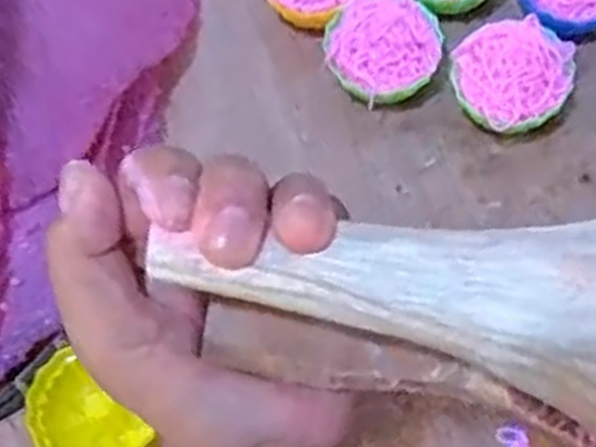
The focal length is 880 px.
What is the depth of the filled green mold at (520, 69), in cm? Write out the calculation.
Edge pixels: (449, 74), (575, 74)
True size ~ 6.7 cm
Size in pixels = 575 - 449 = 126 px
Depth = focal length * true size / size in pixels = 880 * 6.7 / 126 = 46.8 cm
